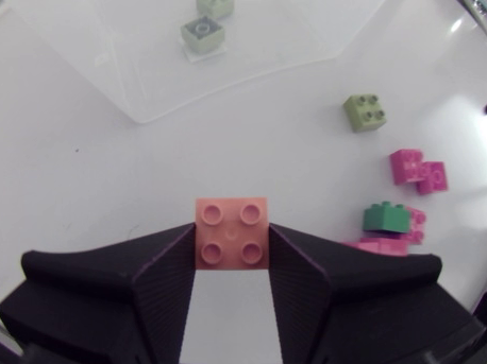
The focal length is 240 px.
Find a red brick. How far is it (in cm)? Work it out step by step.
Pixel: (232, 234)
Edge pixels: (231, 197), (231, 270)
Apparent size = 270 − 197 = 73 px
True size ≈ 3.1 cm
Depth = focal length × true size / apparent size = 240 × 3.1 / 73 = 10.2 cm
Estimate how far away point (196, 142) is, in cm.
19.6
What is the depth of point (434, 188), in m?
0.173
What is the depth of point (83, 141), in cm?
19.3
